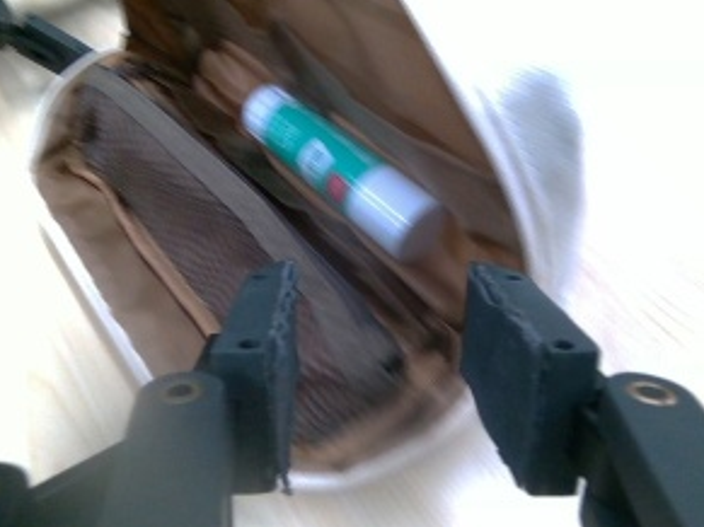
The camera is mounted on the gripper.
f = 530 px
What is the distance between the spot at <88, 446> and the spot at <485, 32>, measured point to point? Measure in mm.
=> 273
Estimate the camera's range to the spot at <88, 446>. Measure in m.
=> 0.175
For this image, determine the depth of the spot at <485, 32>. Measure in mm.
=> 289
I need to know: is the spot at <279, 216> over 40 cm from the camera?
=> no
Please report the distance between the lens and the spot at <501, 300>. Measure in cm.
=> 8.8
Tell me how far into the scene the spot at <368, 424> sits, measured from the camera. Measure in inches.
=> 5.7
